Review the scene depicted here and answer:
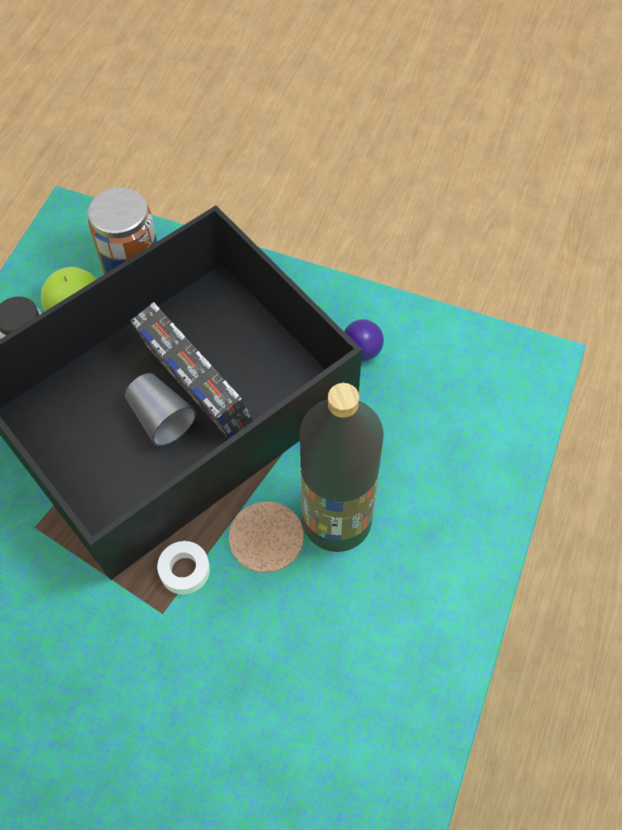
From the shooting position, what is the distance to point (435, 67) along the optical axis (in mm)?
2816

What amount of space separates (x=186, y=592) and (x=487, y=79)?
2129 mm

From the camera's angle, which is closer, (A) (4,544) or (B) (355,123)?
(A) (4,544)

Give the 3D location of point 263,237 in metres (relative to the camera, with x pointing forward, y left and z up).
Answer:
(2.519, 0.124, 0.466)

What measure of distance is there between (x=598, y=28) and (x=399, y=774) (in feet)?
8.27

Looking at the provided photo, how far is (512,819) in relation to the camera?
184.2 centimetres

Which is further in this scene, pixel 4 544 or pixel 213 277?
pixel 213 277

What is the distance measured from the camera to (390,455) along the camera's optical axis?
1252 mm

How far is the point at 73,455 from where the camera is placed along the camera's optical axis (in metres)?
1.25

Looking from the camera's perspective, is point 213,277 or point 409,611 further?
point 213,277

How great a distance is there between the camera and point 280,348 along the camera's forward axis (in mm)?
1327

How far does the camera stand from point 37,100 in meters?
2.76

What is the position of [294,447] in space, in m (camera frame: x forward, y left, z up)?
(1.257, 0.022, -0.043)

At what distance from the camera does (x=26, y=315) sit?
1240 mm

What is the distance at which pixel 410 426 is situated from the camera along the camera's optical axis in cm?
127.2

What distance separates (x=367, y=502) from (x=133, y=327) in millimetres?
461

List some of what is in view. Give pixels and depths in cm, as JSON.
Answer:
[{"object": "ball", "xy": [366, 337], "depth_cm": 127.5}, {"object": "jar", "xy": [120, 226], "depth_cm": 124.2}]

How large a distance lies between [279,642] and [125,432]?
0.35 meters
